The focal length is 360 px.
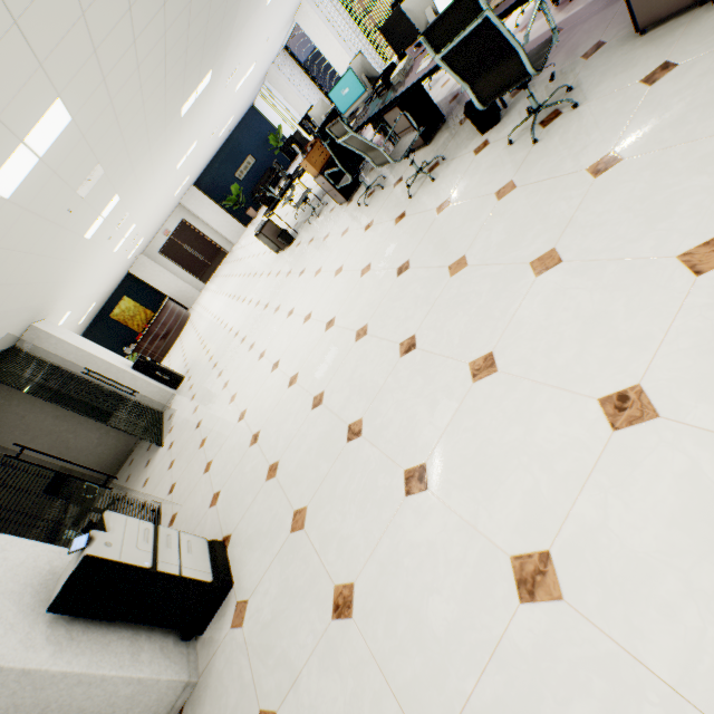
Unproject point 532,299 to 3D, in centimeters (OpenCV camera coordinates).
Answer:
(102, -33, 207)

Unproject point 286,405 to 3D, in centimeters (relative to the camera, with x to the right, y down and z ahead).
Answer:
(-74, 51, 374)

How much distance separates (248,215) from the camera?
731 inches

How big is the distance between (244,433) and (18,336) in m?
5.90

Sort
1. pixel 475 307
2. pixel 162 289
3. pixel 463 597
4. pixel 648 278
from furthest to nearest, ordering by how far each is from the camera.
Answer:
pixel 162 289 → pixel 475 307 → pixel 648 278 → pixel 463 597

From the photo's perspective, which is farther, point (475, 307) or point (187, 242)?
point (187, 242)

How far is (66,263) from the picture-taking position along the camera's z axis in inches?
256

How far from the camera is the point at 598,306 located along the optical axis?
5.73 feet

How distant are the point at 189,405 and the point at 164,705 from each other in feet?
17.0

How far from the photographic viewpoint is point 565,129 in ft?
8.91

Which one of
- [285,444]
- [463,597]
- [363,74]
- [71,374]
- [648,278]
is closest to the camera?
[463,597]

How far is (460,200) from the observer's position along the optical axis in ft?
11.0

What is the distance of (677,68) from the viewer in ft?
7.22

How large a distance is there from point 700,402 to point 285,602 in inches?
93.3

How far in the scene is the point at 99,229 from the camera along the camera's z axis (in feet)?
23.1

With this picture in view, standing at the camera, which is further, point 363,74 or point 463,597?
point 363,74

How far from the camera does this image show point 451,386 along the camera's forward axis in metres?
2.18

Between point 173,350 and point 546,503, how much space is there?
47.2 feet

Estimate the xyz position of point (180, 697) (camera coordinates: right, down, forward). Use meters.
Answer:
(-1.19, 2.30, 2.41)

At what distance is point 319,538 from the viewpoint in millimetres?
2314

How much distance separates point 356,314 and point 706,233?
261cm

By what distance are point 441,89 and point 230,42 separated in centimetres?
421

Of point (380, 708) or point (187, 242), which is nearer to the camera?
point (380, 708)
